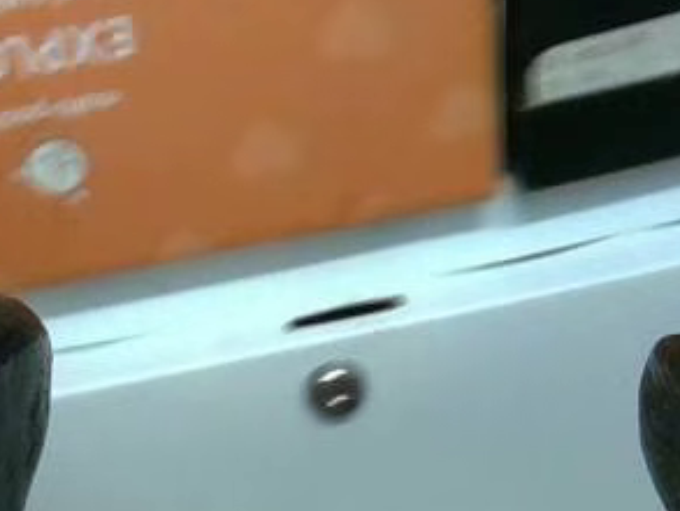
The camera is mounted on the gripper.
Operator: How far is the orange box @ (38, 89) from where the picture was taken (cm)? Round it.
Robot: 28 centimeters.
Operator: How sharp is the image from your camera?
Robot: Blurry and low in detail
Operator: How much is the distance from the orange box @ (38, 89) to the drawer knob @ (337, 393) (cm)? Round it.
Robot: 15 centimeters.
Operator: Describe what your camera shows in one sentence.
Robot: An orange item with pale upside-down lettering sits beside a black object behind a pale edge, with a small round shiny metal piece on the pale surface below and dark gripper fingertips at both sides.
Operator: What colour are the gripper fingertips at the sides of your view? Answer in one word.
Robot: Black
Operator: I need the actual distance from the point at (110, 296) to the point at (646, 119), not the on-screen one. [cm] Round it.
Robot: 19 centimeters.
